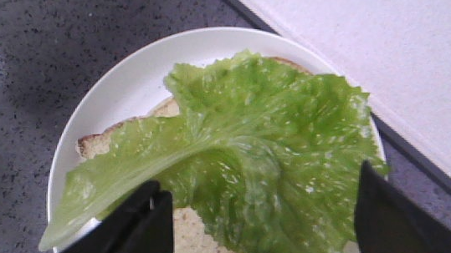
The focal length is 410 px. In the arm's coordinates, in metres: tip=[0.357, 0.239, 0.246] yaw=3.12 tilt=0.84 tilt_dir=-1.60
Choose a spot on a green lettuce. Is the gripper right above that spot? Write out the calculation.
Green lettuce: pixel (267, 144)
Where the gripper would land: (263, 247)
Offset right in the picture: about 0.003 m
Offset up in the picture: about 0.048 m
Picture right, in the arm's axes = (cos(yaw), sin(yaw)) = (cos(3.12), sin(3.12)) = (-1.000, 0.022)
Picture up, in the arm's axes = (-sin(yaw), cos(yaw)) = (-0.022, -1.000)
Move = offset right * picture right + offset up * picture up = 0.003 * (-1.000, 0.022) + 0.048 * (-0.022, -1.000) = (-0.004, -0.048) m
Goal = tip + move = (0.357, 0.239) + (-0.004, -0.048) = (0.353, 0.191) m
Length of the move = sqrt((-0.004)^2 + (-0.048)^2) = 0.048 m
Lined up (within 0.02 m)? 0.048 >= 0.02, so no
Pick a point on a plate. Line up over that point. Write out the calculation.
Plate: pixel (131, 88)
Where the gripper would land: (263, 247)
Offset right in the picture: about -0.080 m
Offset up in the picture: about 0.098 m
Picture right, in the arm's axes = (cos(yaw), sin(yaw)) = (cos(3.12), sin(3.12)) = (-1.000, 0.022)
Picture up, in the arm's axes = (-sin(yaw), cos(yaw)) = (-0.022, -1.000)
Move = offset right * picture right + offset up * picture up = -0.080 * (-1.000, 0.022) + 0.098 * (-0.022, -1.000) = (0.078, -0.100) m
Goal = tip + move = (0.357, 0.239) + (0.078, -0.100) = (0.435, 0.139) m
Length of the move = sqrt(0.078^2 + (-0.100)^2) = 0.127 m
Lined up already (within 0.02 m)? 0.127 >= 0.02, so no
